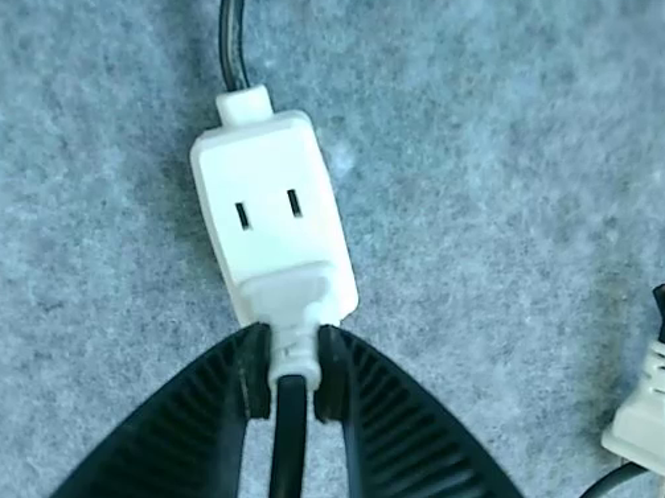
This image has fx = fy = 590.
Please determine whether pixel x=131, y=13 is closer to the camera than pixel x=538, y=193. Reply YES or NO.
YES

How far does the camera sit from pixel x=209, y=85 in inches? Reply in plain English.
Its depth is about 5.4 inches.

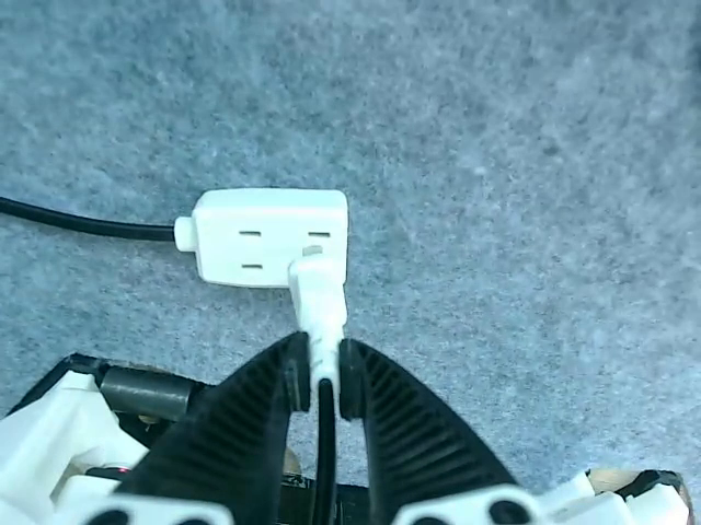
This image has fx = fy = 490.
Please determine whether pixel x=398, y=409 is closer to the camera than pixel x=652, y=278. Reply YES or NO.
YES

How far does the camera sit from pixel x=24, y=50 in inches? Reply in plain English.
Its depth is about 5.8 inches.

